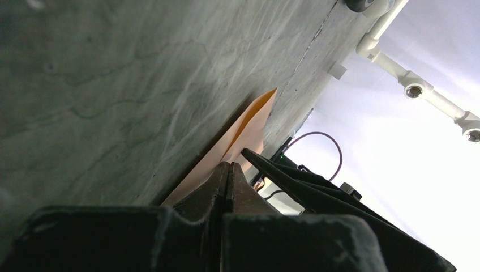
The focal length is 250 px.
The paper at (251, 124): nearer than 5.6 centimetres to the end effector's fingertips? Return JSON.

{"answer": true}

